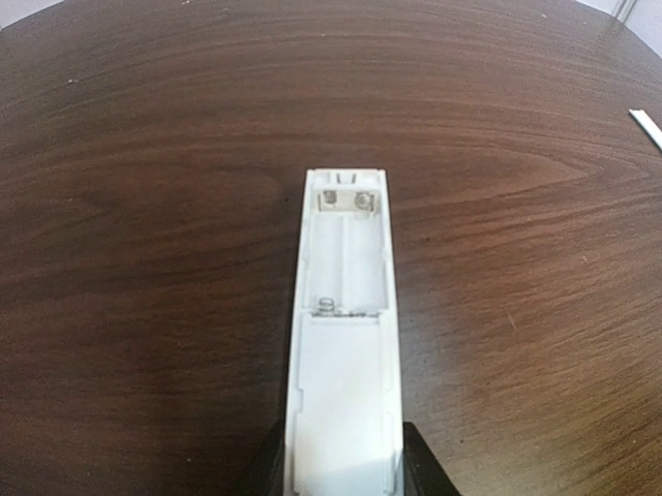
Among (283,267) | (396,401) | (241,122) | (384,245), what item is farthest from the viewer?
(241,122)

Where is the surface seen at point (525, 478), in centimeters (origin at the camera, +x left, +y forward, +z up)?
(-6.9, 9.9, -8.2)

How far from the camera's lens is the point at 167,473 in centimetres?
9.3

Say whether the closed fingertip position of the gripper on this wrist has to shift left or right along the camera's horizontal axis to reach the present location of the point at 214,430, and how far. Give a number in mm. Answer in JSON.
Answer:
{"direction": "left", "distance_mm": 43}

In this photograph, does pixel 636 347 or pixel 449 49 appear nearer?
pixel 636 347

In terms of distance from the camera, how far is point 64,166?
15.1 cm

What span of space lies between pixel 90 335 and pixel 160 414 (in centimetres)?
4.5

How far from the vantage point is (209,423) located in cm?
10.4

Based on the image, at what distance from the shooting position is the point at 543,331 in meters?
0.127

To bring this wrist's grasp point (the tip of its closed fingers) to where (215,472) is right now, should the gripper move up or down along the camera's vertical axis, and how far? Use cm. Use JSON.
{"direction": "down", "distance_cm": 1.8}

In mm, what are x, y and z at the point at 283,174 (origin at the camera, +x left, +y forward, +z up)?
(25, 154, 38)

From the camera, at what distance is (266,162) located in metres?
0.157

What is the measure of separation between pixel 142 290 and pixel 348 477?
0.104 m

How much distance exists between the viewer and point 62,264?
0.125m

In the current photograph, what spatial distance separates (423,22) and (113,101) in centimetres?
25.1

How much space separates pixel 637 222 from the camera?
16.1 centimetres

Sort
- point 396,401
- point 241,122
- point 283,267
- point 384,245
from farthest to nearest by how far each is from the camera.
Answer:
point 241,122
point 283,267
point 384,245
point 396,401

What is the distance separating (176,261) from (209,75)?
13.2cm

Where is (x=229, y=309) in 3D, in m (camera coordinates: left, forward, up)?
(0.041, 0.123, -0.019)

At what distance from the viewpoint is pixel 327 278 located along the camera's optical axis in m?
0.105

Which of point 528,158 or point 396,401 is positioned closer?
point 396,401

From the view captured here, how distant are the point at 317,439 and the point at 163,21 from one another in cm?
33.6

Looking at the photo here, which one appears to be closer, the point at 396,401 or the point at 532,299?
the point at 396,401

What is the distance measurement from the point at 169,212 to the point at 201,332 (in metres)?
0.058

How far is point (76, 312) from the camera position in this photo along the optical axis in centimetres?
11.6

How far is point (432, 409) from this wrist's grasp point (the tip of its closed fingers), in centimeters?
3.6

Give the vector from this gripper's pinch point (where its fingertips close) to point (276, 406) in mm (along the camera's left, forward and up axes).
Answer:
(22, 16, 3)
